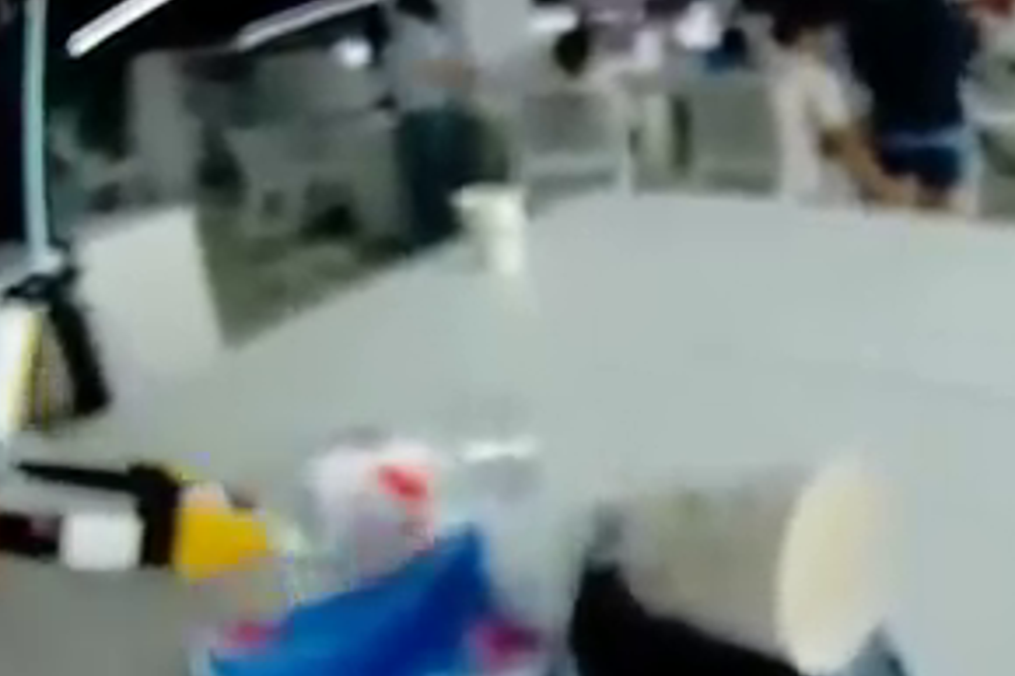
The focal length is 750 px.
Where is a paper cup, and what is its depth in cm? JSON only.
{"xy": [771, 562], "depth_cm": 21.3}
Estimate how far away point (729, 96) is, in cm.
231.1
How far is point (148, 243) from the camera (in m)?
1.76
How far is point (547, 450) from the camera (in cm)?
44.7
